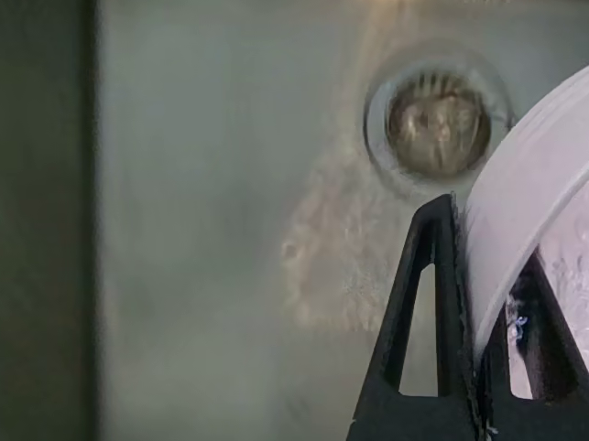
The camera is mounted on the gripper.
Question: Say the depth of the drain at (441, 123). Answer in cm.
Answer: 43.8

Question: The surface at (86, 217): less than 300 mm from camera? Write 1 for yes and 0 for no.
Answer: 0

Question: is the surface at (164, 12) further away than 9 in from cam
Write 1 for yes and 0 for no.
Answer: 1

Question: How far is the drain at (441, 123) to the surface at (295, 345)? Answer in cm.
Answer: 19.8

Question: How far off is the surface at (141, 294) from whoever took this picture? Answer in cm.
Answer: 43.2

